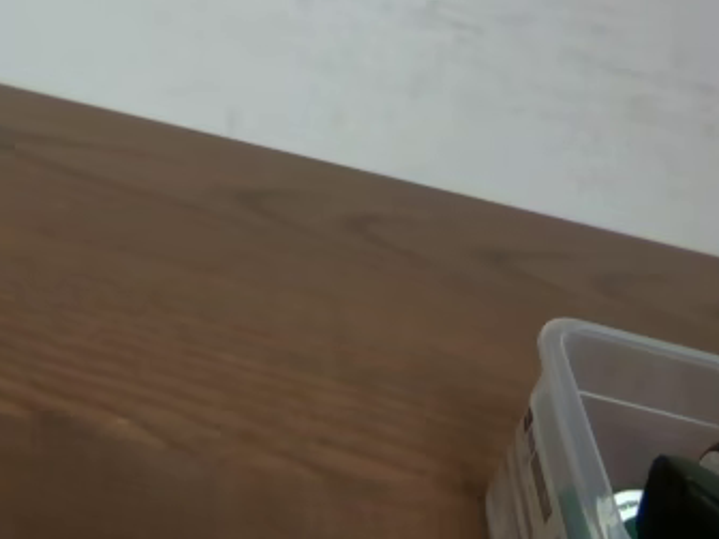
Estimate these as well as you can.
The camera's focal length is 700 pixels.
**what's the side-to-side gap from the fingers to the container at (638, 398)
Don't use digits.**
Right six inches.

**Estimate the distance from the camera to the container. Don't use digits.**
Twelve inches.

